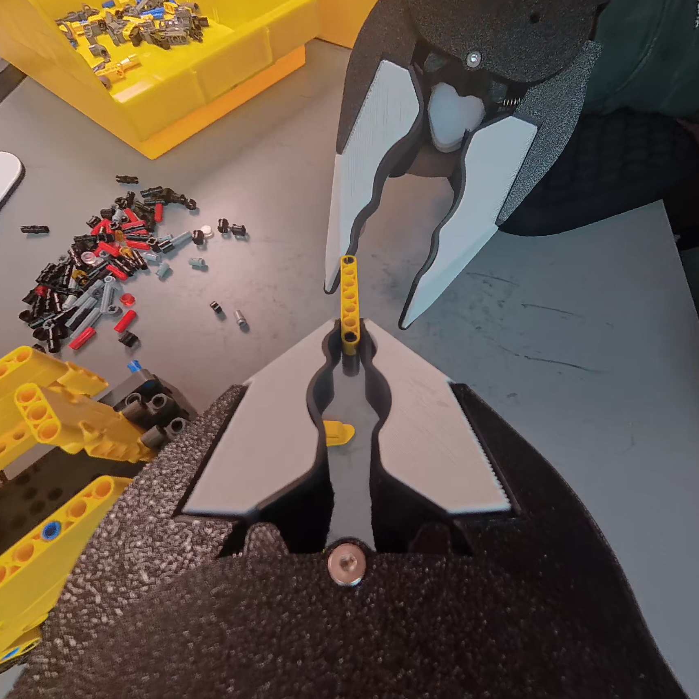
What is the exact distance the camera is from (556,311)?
206mm

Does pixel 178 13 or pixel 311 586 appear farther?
pixel 178 13

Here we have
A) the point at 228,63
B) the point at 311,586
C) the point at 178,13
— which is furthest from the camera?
the point at 178,13

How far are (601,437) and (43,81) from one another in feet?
1.73

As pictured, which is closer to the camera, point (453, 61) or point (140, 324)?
point (453, 61)

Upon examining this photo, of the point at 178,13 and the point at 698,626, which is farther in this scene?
the point at 178,13

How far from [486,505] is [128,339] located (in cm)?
21.5

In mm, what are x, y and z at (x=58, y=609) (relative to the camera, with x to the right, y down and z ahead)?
(-44, 40, 50)

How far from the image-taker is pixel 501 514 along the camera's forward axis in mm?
62

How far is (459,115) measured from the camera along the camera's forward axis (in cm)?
16.0

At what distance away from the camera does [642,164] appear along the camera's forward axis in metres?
0.23

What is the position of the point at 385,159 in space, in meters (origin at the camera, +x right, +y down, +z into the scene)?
(0.017, -0.087, 0.155)

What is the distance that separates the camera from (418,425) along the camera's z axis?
8.2 cm

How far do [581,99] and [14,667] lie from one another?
1.092 feet

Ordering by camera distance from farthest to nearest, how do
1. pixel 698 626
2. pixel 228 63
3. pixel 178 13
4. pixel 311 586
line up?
pixel 178 13
pixel 228 63
pixel 698 626
pixel 311 586

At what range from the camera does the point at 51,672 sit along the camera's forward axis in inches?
1.73

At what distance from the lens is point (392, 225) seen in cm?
24.3

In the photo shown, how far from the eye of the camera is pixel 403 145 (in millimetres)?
153

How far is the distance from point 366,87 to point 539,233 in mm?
155

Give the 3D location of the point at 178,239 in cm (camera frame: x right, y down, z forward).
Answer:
(-12.0, -7.6, 23.6)

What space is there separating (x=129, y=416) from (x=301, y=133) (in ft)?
0.87

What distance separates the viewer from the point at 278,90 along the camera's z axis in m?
0.32

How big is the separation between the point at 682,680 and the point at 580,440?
9.8cm
